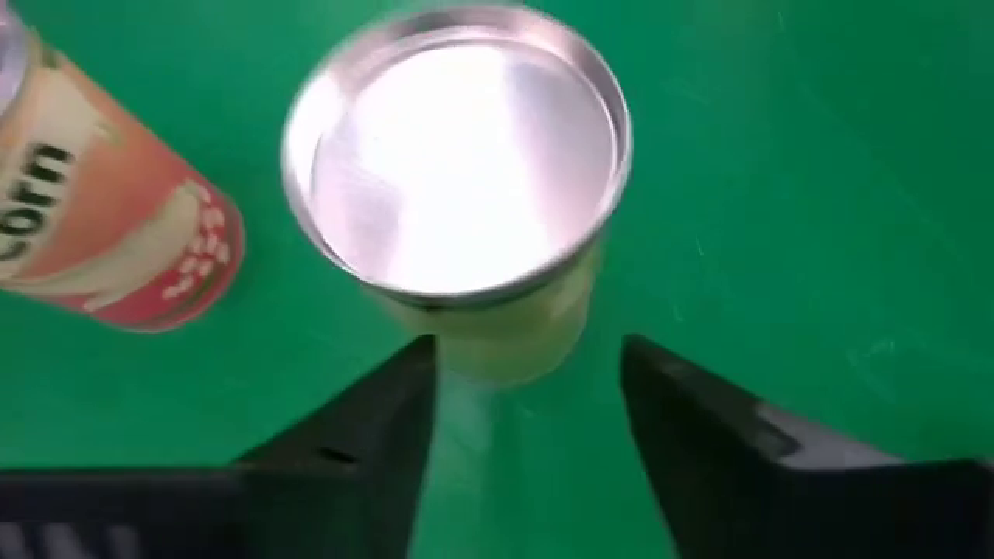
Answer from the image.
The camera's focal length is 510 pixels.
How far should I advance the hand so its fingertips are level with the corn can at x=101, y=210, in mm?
43

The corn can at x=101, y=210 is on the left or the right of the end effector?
left

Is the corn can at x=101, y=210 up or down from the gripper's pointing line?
up

